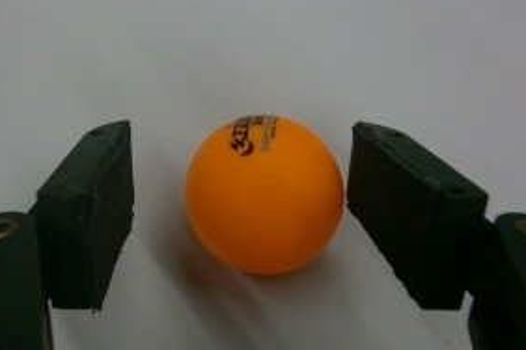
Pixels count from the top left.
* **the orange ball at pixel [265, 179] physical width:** 36mm
